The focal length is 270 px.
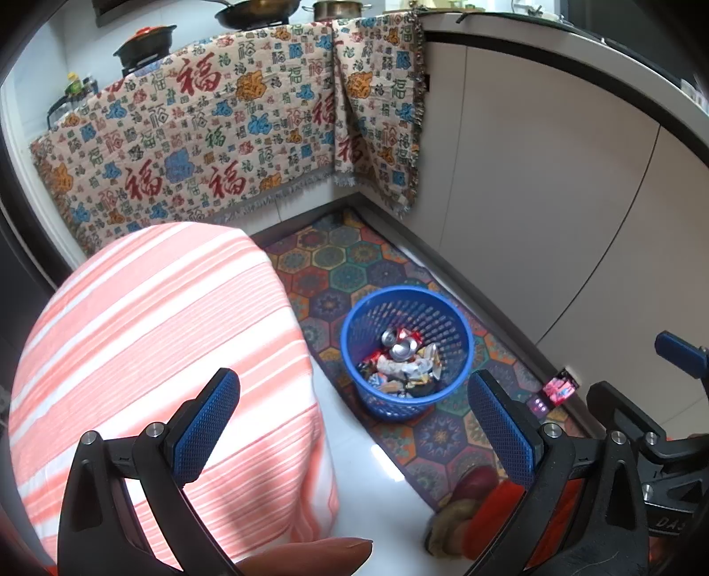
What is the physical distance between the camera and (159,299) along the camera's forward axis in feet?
0.941

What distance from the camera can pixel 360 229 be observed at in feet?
3.586

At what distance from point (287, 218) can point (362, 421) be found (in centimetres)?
71.7

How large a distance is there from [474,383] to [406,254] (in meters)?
0.916

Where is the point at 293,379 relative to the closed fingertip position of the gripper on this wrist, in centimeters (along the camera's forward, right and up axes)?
(9.3, -4.9, -3.9)

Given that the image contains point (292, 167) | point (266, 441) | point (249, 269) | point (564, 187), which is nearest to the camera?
point (266, 441)

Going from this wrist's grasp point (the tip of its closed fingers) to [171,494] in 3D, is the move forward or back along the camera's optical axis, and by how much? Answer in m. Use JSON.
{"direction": "back", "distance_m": 0.090}

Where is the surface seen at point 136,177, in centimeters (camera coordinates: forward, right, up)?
(51.9, -58.2, 31.5)

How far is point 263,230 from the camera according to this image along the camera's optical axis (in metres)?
0.933

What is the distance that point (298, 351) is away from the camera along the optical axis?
0.241m

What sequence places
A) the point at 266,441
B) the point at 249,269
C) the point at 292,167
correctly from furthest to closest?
the point at 292,167
the point at 249,269
the point at 266,441

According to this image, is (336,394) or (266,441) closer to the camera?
(266,441)

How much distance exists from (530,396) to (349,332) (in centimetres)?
54.4

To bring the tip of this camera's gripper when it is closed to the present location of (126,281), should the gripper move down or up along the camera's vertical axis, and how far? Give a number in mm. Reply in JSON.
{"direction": "up", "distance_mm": 54}

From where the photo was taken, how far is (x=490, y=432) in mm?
80

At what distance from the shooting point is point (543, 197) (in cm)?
42.7

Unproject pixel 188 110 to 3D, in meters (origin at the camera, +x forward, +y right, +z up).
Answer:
(0.493, -0.421, 0.475)

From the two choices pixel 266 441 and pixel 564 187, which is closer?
pixel 266 441

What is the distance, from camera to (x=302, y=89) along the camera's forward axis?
0.633 metres

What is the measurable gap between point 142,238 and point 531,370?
97.5cm

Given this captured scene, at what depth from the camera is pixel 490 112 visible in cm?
43.4

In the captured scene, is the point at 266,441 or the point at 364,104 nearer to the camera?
the point at 266,441

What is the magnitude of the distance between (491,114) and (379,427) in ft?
2.507

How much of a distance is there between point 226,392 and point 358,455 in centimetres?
57.8

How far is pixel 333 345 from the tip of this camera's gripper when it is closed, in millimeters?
645

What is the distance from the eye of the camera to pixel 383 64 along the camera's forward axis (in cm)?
52.5

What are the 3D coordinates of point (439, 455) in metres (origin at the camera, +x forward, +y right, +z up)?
(0.536, 0.210, -0.381)
